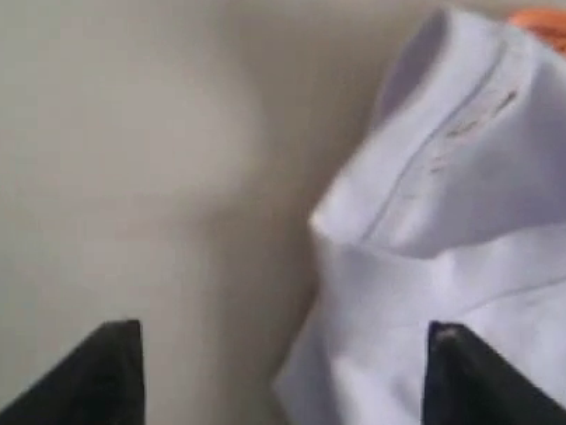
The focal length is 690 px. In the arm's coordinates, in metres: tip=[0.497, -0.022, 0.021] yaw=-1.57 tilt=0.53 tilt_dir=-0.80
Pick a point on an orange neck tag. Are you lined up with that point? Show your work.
Orange neck tag: pixel (563, 27)
Going straight down, the gripper lands at: (214, 324)
Error right in the picture ~ 0.104 m
Error up in the picture ~ 0.079 m
Picture right, in the arm's axes = (cos(yaw), sin(yaw)) = (cos(-1.57), sin(-1.57)) = (0.001, -1.000)
Picture up, in the arm's axes = (-sin(yaw), cos(yaw)) = (1.000, 0.001)
Move = error right * picture right + error up * picture up = 0.104 * (0.001, -1.000) + 0.079 * (1.000, 0.001) = (0.079, -0.104) m
Goal = tip + move = (0.497, -0.022) + (0.079, -0.104) = (0.576, -0.126) m
Distance to move = sqrt(0.079**2 + (-0.104)**2) = 0.131 m
Lined up (within 0.02 m)? 0.131 >= 0.02, so no
